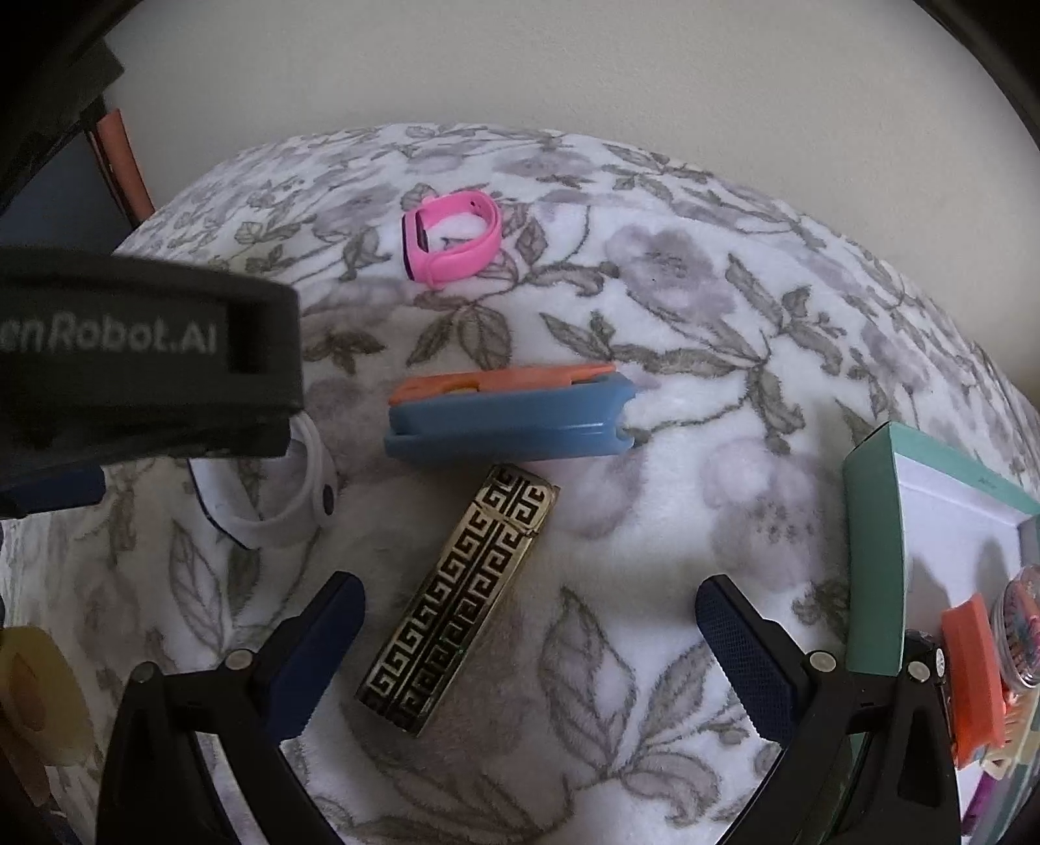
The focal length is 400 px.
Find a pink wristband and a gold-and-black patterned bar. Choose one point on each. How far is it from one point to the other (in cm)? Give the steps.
Pink wristband: pixel (431, 268), depth ≈ 16.1 cm
Gold-and-black patterned bar: pixel (413, 670), depth ≈ 8.8 cm
Gap across the image ≈ 13.9 cm
Depth gap = 16.1 − 8.8 = 7.3 cm
Total distance = √(gap across the image² + depth gap²) = √(13.9² + 7.3²) = 15.7 cm
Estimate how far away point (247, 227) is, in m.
0.222
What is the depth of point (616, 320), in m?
0.158
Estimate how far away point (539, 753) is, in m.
0.089
